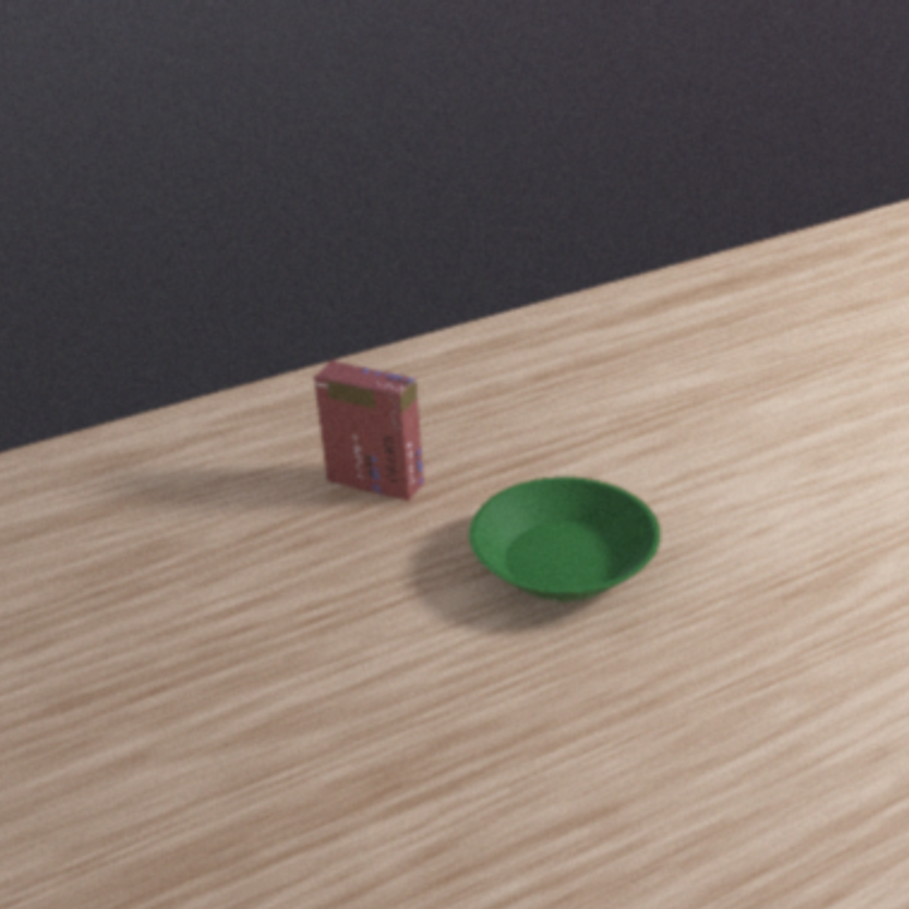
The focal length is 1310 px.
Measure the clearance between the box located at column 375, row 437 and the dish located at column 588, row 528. 4.6 centimeters
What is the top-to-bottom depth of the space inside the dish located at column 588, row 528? 1.6 centimeters
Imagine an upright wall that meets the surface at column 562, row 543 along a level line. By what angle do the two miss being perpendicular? 0 degrees
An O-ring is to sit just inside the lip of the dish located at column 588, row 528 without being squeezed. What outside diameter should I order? 8.3 centimeters
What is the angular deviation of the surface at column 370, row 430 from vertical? 0 degrees
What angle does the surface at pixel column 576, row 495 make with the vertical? 40 degrees
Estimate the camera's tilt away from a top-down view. 56 degrees
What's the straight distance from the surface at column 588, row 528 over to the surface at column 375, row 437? 11.3 centimeters
